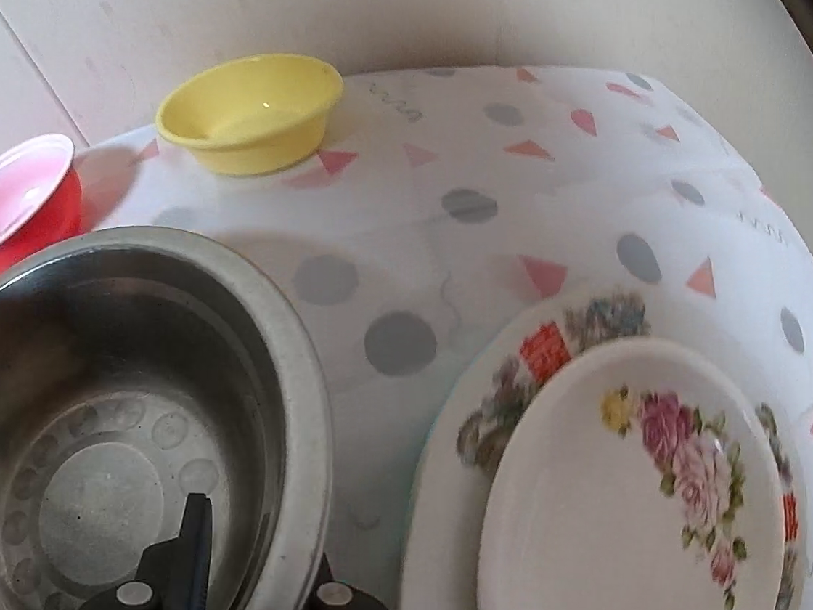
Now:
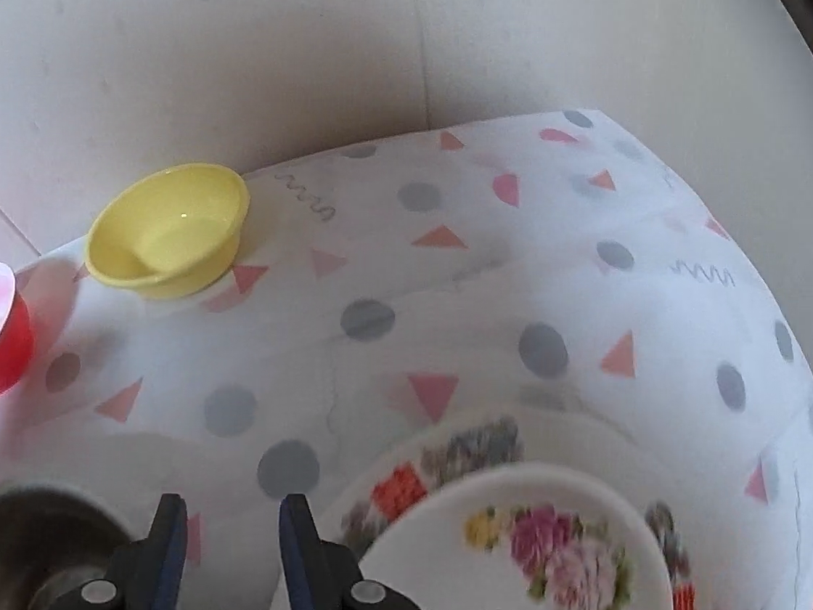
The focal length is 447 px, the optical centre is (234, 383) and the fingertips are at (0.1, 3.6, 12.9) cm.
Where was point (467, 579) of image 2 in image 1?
[604, 466]
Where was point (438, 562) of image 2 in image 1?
[577, 444]
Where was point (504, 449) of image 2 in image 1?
[635, 324]
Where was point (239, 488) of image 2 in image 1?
[344, 360]
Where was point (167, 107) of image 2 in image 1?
[249, 3]
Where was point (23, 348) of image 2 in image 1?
[71, 223]
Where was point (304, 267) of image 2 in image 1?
[396, 157]
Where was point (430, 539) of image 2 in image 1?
[577, 418]
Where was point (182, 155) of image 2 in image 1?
[264, 48]
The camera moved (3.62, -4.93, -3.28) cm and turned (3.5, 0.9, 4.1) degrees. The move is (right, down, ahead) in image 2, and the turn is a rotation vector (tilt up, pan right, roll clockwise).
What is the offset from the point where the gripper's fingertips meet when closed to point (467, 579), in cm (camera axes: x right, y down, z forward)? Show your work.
In image 1: (604, 466)
Lens distortion: too large to triangulate
Estimated depth: about 14.2 cm
Right of the camera: about 8.9 cm
Down from the camera: about 7.5 cm
From the fingertips = (right, down, depth) - fingertips = (8.9, 7.5, 14.2) - (0.1, 3.6, 12.9) = (8.8, 3.9, 1.3) cm
Between the fingers? no
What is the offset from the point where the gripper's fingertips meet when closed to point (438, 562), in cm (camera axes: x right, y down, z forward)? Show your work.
In image 1: (577, 444)
Lens distortion: too large to triangulate
Estimated depth: about 14.7 cm
Right of the camera: about 7.7 cm
Down from the camera: about 6.8 cm
From the fingertips = (right, down, depth) - fingertips = (7.7, 6.8, 14.7) - (0.1, 3.6, 12.9) = (7.6, 3.2, 1.8) cm
Between the fingers? no
